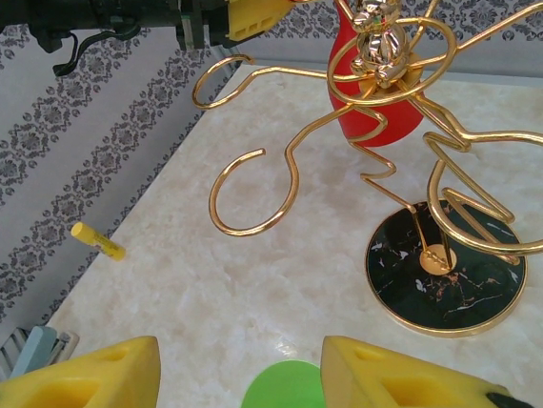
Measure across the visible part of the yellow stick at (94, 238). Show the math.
True span ≈ 10.7 cm
Opposite edges: (72, 226), (124, 255)
Span in pixels = √((124 - 72)² + (255 - 226)²) = 60 px
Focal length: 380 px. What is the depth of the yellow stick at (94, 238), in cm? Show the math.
Distance = focal length × true span / span in pixels = 380 × 10.7 / 60 = 67.8 cm
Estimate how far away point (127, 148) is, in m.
0.773
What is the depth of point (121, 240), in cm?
70.9
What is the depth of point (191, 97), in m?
0.842
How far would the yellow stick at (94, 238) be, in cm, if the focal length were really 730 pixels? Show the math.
Distance = focal length × true span / span in pixels = 730 × 10.7 / 60 = 130.2 cm
